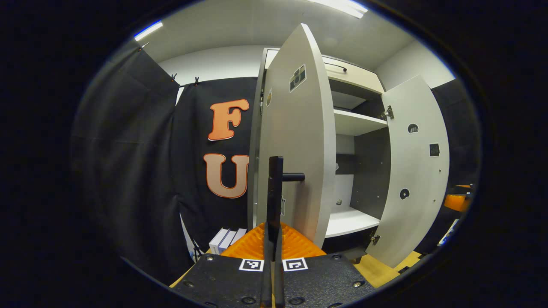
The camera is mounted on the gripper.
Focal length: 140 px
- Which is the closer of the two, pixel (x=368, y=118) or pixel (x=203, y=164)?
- Pixel (x=368, y=118).
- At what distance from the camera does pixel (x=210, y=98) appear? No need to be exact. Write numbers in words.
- Forty-three centimetres.
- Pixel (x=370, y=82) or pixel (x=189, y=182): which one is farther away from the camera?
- Pixel (x=189, y=182).
